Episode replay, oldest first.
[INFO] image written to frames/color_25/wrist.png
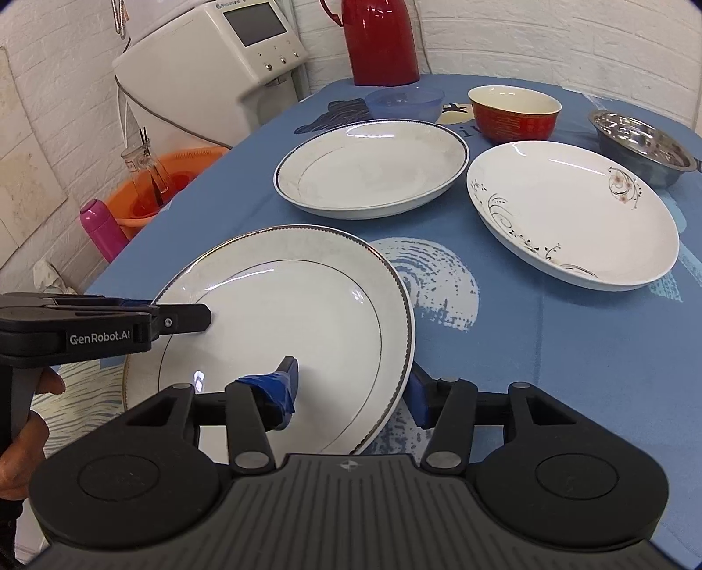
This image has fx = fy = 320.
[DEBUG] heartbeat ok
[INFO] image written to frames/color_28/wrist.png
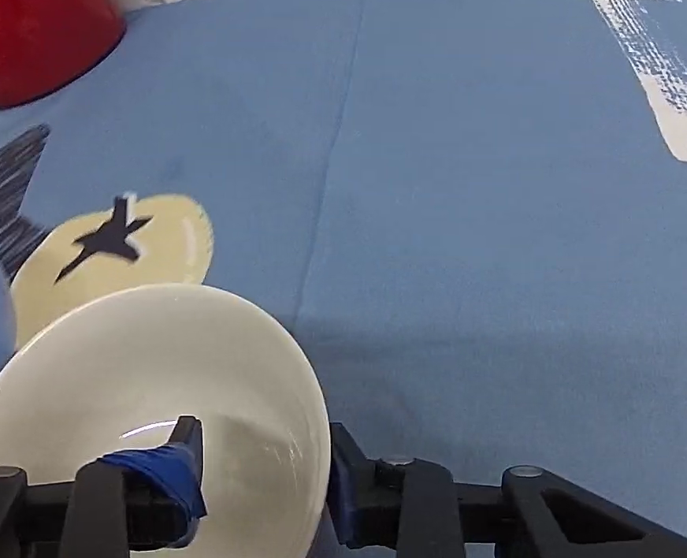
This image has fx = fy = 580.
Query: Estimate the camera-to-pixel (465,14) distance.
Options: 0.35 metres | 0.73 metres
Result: 0.35 metres
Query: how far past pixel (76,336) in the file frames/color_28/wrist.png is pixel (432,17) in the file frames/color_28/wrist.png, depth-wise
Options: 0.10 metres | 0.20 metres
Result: 0.20 metres
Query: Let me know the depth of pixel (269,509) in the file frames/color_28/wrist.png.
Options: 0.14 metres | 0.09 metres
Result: 0.14 metres
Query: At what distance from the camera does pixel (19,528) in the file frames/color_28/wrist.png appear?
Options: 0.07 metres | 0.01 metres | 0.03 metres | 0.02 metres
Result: 0.07 metres
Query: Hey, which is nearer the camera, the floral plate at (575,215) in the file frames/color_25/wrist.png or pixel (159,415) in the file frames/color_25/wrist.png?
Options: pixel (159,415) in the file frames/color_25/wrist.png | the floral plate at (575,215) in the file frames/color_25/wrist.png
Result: pixel (159,415) in the file frames/color_25/wrist.png
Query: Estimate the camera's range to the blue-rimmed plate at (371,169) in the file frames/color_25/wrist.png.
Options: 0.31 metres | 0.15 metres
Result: 0.31 metres
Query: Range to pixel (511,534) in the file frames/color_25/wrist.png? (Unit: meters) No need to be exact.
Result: 0.04 metres
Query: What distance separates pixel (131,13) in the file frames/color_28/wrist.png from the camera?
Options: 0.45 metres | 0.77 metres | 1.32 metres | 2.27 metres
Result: 0.45 metres
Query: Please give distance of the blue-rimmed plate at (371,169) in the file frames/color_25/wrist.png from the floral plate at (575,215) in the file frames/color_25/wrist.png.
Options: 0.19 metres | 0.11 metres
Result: 0.19 metres
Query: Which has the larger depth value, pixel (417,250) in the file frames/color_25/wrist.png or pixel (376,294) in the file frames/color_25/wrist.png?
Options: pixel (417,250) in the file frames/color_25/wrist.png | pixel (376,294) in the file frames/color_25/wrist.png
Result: pixel (417,250) in the file frames/color_25/wrist.png
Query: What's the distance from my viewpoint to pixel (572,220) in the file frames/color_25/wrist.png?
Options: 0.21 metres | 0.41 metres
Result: 0.21 metres
